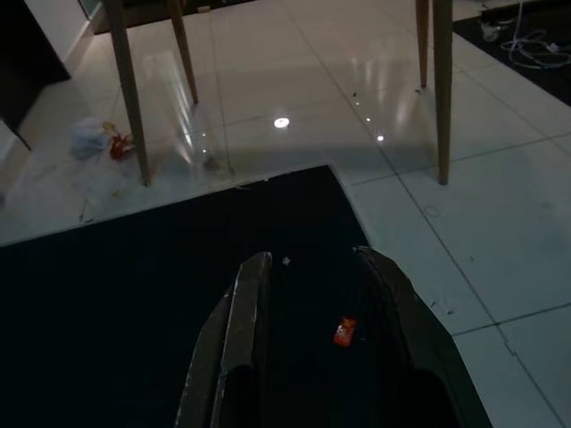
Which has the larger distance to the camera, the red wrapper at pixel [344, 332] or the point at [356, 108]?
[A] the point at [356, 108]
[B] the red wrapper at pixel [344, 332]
A
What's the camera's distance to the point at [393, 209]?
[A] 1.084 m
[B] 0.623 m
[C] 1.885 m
A
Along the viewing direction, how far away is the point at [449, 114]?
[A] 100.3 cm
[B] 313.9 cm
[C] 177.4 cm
A
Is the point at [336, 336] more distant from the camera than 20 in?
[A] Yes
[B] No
A
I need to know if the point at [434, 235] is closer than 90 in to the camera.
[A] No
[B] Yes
B
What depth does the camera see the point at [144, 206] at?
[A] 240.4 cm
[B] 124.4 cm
B
